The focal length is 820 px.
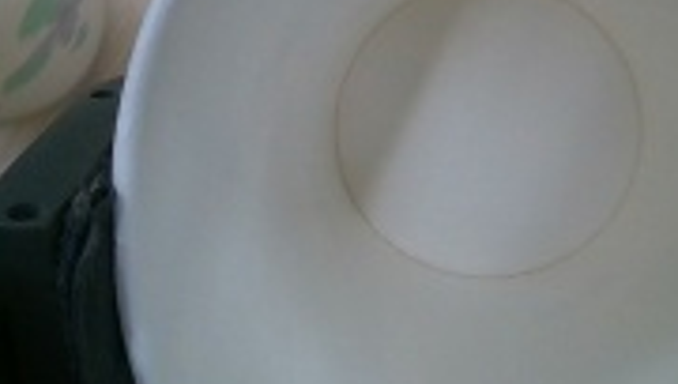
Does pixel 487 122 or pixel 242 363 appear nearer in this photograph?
pixel 242 363

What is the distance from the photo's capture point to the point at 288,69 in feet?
0.33

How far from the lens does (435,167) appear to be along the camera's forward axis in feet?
0.42

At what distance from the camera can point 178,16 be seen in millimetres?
76

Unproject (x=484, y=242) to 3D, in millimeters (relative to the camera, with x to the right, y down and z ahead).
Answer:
(23, 8, 129)

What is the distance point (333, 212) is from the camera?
4.89 inches

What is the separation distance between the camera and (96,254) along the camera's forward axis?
0.08 meters

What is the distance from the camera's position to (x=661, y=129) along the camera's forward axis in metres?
0.11

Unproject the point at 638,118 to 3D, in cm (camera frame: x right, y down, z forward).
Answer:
(4.3, -1.1, 11.6)

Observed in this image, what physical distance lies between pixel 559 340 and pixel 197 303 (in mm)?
46

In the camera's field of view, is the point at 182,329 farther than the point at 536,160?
No

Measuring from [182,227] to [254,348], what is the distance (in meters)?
0.02

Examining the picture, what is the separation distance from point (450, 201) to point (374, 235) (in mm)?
13

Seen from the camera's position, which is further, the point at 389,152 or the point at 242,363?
the point at 389,152

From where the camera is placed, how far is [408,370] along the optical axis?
100 millimetres

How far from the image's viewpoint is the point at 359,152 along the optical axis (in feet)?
0.42

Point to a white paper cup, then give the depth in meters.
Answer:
[506, 160], 0.125 meters

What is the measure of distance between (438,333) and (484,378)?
0.01m
